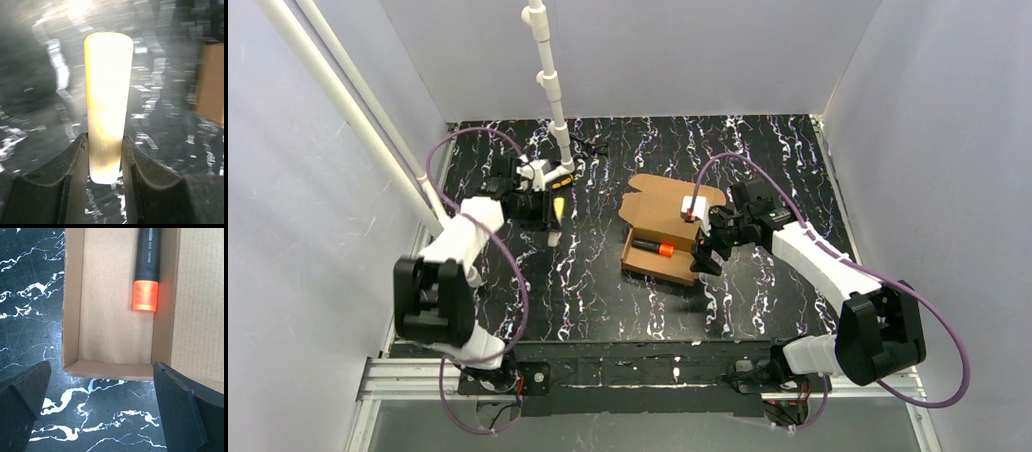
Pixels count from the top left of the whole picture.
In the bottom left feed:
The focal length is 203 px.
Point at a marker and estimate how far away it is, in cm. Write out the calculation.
Location: (145, 270)
Edge pixels: (135, 268), (159, 270)
Span in the image = √((159 - 135)² + (270 - 268)²) = 24 px
Physical span ≈ 2.7 cm
Distance from the camera = focal length · physical span / span in the image = 203 · 2.7 / 24 = 22.8 cm
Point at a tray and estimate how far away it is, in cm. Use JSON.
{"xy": [113, 321], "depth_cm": 24.1}
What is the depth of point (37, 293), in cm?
24.3
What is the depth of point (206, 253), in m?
0.174
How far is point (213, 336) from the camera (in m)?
0.173
